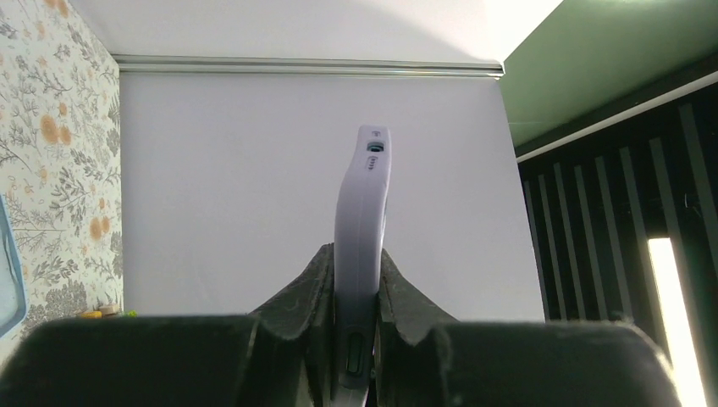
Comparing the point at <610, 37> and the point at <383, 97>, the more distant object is the point at <610, 37>.
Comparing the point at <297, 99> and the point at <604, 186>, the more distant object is the point at <604, 186>.
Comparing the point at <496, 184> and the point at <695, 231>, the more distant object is the point at <695, 231>.
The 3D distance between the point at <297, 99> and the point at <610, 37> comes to 44.6 inches.
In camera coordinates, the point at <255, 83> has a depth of 33.5 inches.
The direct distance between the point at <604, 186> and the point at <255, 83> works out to 78.7 inches.
